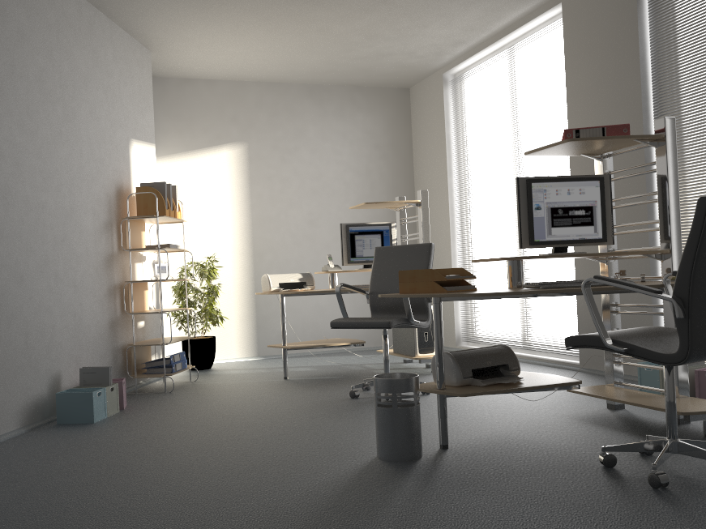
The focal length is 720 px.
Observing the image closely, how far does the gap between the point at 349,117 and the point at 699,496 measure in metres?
6.22

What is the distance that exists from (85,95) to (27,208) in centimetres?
124

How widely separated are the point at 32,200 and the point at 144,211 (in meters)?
1.33

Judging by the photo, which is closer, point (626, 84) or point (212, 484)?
point (212, 484)

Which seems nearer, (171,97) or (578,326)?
(578,326)

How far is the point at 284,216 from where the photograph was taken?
7.82m

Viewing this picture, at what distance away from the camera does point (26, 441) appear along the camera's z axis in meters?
3.92

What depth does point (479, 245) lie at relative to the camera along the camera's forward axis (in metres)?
7.44

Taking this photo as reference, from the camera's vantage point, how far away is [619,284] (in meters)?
2.73

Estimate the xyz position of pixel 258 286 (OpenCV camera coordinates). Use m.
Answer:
(-1.02, 0.24, 7.68)

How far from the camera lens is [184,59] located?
6.87 meters

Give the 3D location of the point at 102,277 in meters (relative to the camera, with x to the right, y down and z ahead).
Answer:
(-1.89, 0.10, 5.36)

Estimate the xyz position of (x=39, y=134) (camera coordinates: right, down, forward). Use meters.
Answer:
(-2.02, -0.84, 4.57)

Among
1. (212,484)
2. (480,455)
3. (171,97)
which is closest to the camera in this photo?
(212,484)

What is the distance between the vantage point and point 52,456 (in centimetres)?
354

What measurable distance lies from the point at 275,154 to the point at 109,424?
13.7 ft

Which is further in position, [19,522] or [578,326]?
[578,326]

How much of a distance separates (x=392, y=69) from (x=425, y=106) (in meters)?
0.66

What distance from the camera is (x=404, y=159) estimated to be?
8344 millimetres

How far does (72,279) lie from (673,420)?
383 cm

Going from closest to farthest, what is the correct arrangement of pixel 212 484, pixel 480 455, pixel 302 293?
pixel 212 484 → pixel 480 455 → pixel 302 293

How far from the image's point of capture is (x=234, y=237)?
761 centimetres

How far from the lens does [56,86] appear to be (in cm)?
483
